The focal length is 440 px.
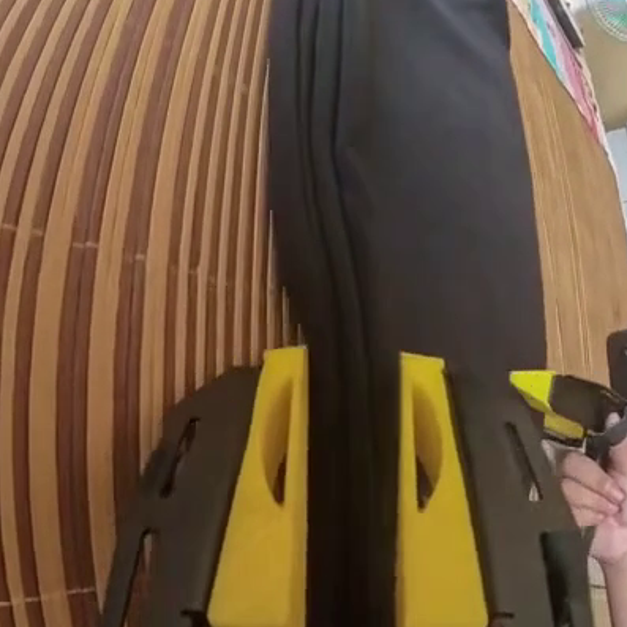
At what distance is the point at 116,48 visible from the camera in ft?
0.591

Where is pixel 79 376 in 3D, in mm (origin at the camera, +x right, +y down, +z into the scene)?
(-86, 21, 151)

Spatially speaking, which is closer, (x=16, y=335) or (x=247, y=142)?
(x=16, y=335)

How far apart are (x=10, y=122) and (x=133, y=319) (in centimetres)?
9.4

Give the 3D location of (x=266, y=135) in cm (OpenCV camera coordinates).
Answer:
(-2.8, -10.2, 24.5)

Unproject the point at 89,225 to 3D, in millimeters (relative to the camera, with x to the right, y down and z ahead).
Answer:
(-88, -36, 164)

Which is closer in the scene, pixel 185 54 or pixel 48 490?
pixel 48 490

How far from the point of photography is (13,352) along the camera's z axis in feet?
0.442

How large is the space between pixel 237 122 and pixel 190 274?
9.3 centimetres

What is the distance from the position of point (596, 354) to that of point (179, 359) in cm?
84.6

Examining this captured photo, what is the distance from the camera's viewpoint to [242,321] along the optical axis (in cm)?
21.1

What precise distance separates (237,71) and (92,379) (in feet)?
0.606

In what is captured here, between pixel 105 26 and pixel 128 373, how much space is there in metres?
0.161

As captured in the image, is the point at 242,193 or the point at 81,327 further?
the point at 242,193

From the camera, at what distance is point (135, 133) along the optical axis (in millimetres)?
183

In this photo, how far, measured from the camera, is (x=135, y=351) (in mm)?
169

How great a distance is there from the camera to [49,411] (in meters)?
0.140

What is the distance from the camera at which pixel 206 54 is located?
0.220 m

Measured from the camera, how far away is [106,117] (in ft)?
0.570

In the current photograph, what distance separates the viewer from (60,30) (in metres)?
0.160

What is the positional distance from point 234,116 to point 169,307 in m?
0.114
